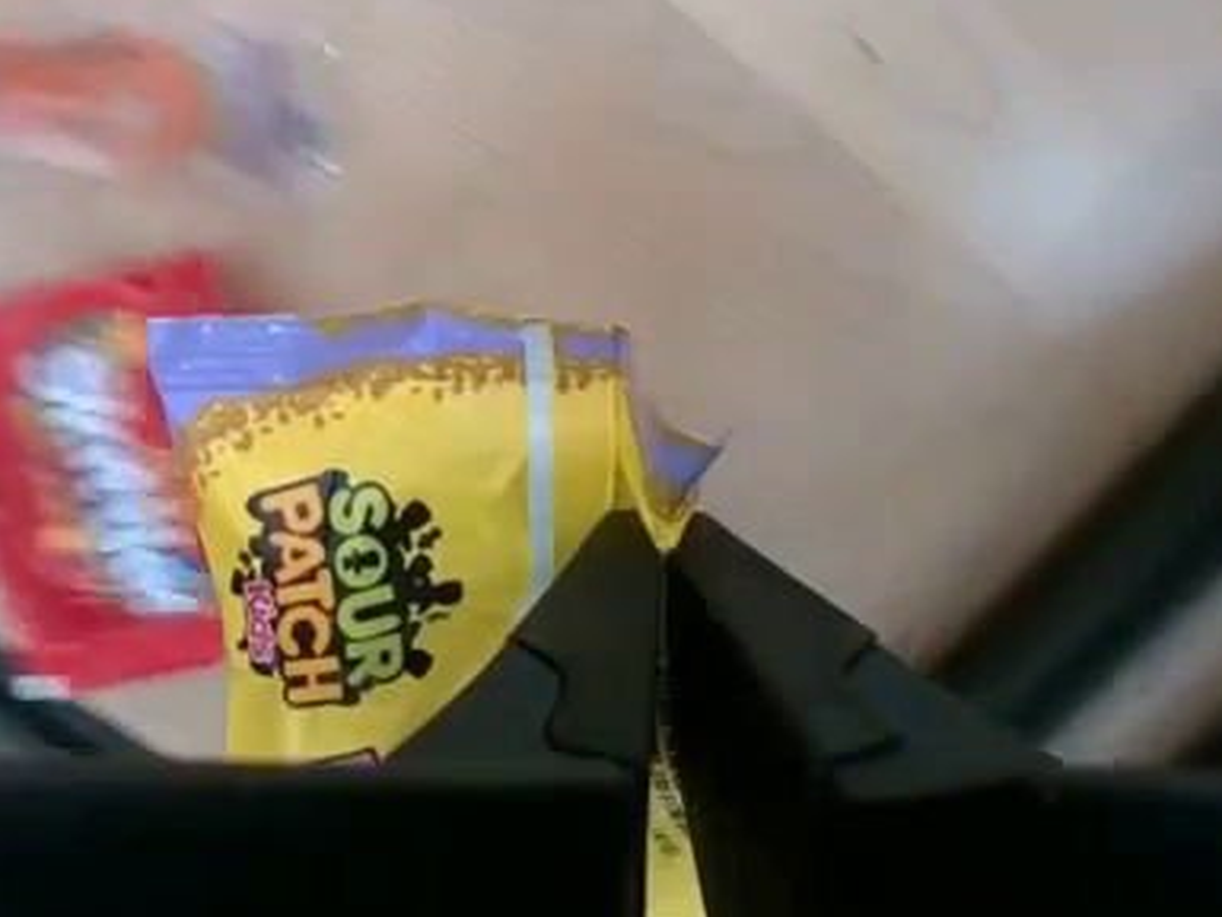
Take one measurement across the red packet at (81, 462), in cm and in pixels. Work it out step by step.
Real span ~ 7.7 cm
Edge pixels: (42, 288), (130, 680)
Apparent span = sqrt((130 - 42)**2 + (680 - 288)**2) = 402 px
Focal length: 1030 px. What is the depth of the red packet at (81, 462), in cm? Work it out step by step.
Distance from the camera = focal length * real span / apparent span = 1030 * 7.7 / 402 = 19.7 cm
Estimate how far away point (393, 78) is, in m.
0.181
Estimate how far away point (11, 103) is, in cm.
18.5
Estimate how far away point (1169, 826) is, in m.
0.035
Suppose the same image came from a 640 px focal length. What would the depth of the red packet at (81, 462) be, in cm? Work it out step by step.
Distance from the camera = focal length * real span / apparent span = 640 * 7.7 / 402 = 12.3 cm
